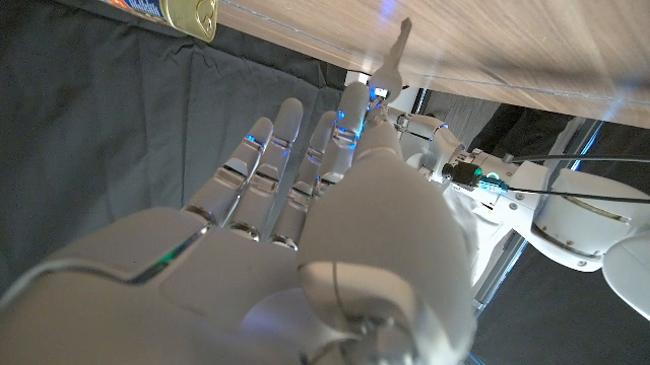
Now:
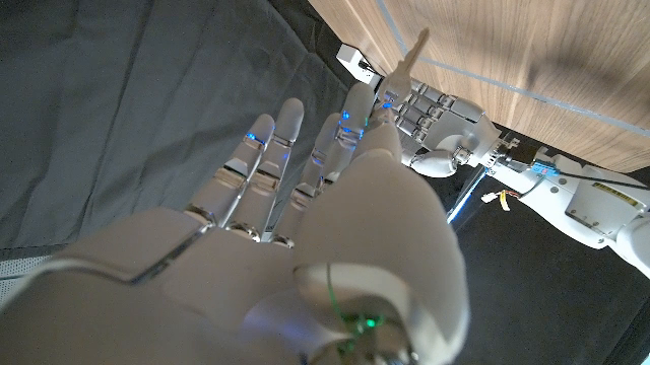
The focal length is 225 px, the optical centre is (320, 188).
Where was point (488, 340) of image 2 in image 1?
out of view
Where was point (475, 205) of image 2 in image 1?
hidden
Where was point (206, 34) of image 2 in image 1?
[229, 114]
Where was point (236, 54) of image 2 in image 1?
[255, 117]
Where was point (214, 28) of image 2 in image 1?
[234, 107]
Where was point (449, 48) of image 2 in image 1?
[419, 67]
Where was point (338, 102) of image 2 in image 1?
hidden
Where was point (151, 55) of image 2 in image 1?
[195, 144]
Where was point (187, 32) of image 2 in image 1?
[215, 118]
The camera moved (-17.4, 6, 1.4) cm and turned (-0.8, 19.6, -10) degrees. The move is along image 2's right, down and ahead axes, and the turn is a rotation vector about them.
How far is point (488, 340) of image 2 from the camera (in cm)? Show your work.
In image 1: out of view, so can't triangulate
Depth ≈ 141.4 cm
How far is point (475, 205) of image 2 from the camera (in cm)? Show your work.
In image 1: hidden, so can't triangulate
Depth ≈ 155.4 cm
